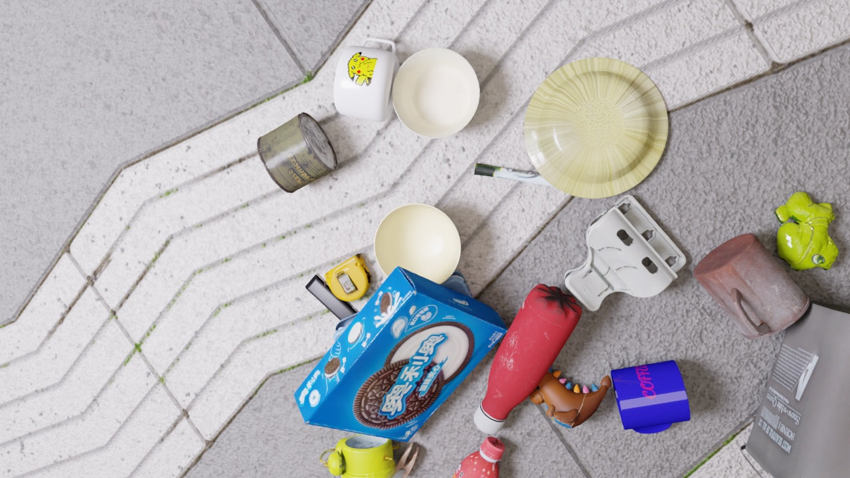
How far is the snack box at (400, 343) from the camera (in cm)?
82.7
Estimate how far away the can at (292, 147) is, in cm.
85.0
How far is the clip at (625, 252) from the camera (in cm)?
80.6
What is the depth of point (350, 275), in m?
0.883
